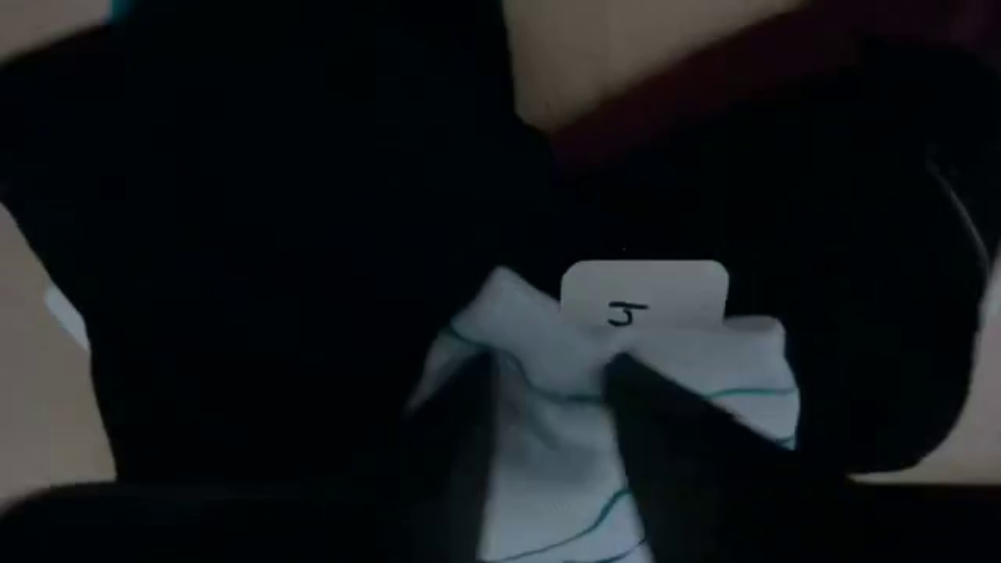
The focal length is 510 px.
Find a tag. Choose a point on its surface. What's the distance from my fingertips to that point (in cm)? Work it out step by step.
Where the fingertips would meet: at (553, 370), depth ≈ 10.9 cm
Tag: at (631, 291), depth ≈ 11.4 cm
Ahead = object depth − fingertip depth = 11.4 − 10.9 = 0.5 cm
Right of the fingertips ≈ 1.8 cm
Down from the fingertips ≈ -1.7 cm
Total distance = √(ahead² + right² + down²) = √(0.5² + 1.8² + (-1.7)²) = 2.5 cm
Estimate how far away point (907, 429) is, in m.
0.127
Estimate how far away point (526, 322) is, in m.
0.113
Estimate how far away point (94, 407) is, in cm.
13.9
